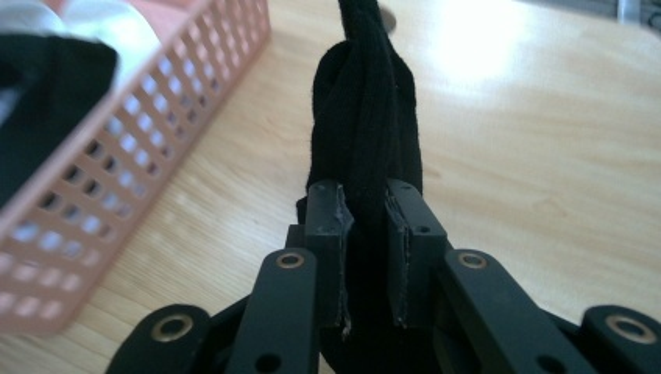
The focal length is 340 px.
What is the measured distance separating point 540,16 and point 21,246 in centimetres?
40.7

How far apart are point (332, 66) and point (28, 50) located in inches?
9.74

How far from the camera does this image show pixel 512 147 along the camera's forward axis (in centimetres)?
24.6

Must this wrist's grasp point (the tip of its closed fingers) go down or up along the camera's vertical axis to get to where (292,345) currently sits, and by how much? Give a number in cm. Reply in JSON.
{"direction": "down", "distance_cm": 1.6}

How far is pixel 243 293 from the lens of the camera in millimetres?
203

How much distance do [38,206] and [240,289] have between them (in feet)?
0.353

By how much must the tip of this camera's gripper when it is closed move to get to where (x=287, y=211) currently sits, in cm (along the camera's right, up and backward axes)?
(-3.7, -1.0, -11.3)

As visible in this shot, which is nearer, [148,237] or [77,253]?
[77,253]

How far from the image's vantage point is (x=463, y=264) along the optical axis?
0.226ft

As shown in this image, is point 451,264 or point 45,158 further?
point 45,158

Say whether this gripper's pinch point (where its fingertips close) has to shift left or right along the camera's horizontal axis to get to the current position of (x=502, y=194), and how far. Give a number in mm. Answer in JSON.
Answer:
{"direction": "right", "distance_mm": 109}

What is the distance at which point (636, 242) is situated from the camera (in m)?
0.214

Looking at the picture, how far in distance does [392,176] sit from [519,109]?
20.4 centimetres

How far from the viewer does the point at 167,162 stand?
0.224 meters

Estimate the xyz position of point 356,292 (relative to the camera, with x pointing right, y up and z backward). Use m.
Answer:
(0.007, -0.029, -0.093)

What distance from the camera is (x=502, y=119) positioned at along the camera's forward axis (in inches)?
10.13

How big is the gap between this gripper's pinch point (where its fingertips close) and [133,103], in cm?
13.9

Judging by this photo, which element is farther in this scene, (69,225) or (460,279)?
(69,225)

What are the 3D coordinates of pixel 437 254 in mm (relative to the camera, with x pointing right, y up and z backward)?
(24, -15, -75)

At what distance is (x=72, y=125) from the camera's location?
234 millimetres

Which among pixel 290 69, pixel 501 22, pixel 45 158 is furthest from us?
pixel 501 22

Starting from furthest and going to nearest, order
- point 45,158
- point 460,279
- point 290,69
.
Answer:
point 290,69
point 45,158
point 460,279

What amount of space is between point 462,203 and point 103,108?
0.703 feet

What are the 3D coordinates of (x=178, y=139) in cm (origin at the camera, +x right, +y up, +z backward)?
(-10.2, 3.2, -22.8)

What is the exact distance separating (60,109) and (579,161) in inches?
14.45

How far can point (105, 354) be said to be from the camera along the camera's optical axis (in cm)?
18.9

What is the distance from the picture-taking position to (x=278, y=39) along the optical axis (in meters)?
0.296
